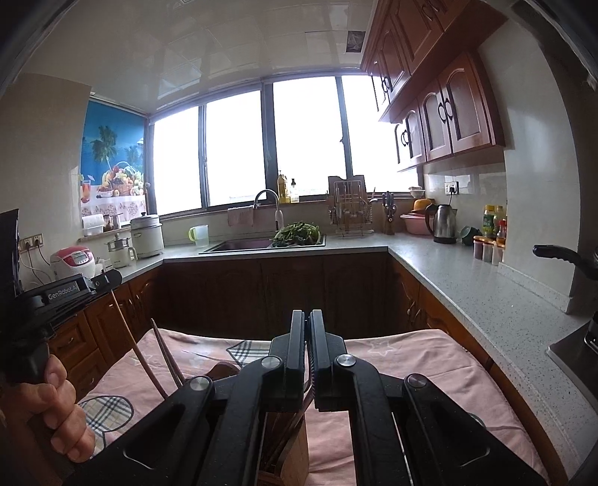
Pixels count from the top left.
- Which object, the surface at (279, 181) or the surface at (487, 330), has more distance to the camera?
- The surface at (279, 181)
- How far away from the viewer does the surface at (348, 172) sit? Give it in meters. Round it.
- 1.8m
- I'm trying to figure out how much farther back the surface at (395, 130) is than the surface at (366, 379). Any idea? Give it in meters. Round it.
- 1.4m
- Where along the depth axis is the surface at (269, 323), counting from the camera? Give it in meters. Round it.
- 1.4m
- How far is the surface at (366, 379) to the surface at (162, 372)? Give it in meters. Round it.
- 0.5m
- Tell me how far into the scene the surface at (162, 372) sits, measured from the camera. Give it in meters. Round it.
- 0.4m
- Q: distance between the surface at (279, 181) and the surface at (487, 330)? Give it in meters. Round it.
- 1.7m
